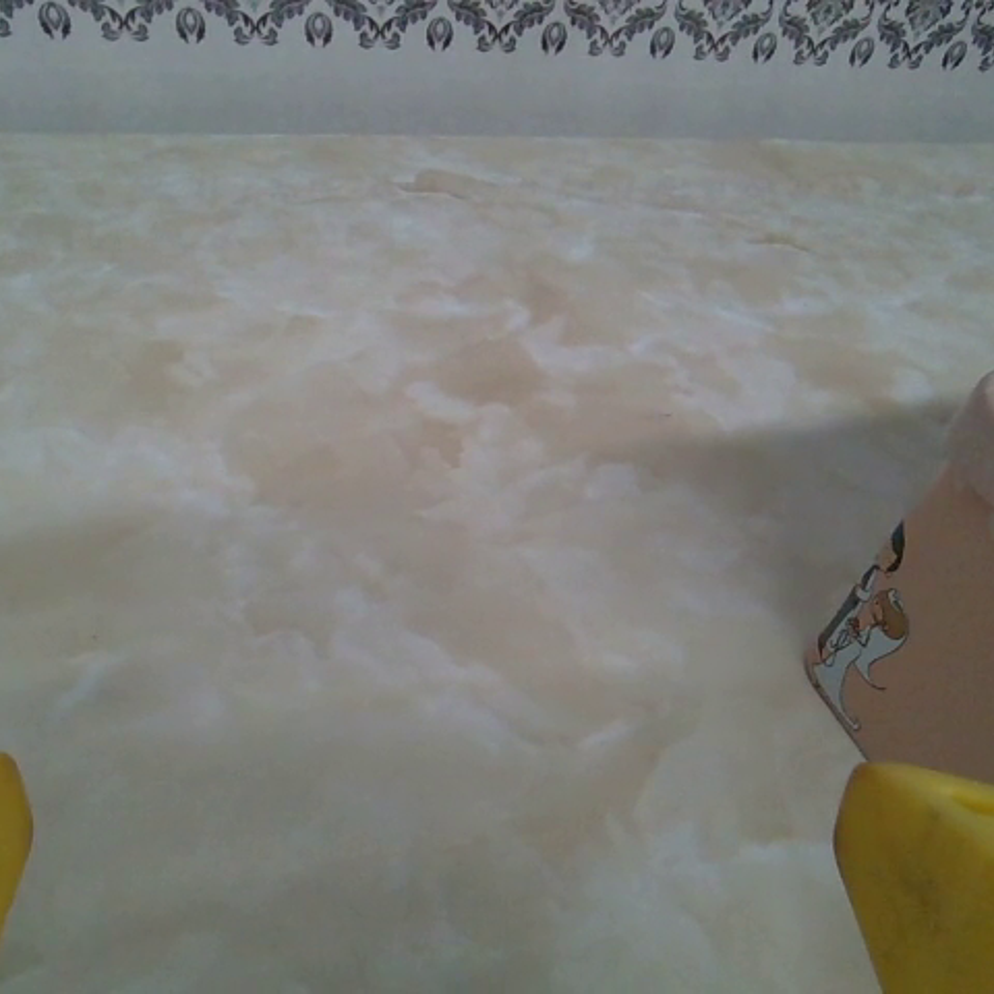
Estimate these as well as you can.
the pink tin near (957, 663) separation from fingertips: 4.7 in
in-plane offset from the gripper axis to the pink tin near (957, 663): right by 4.0 in, down by 1.0 in
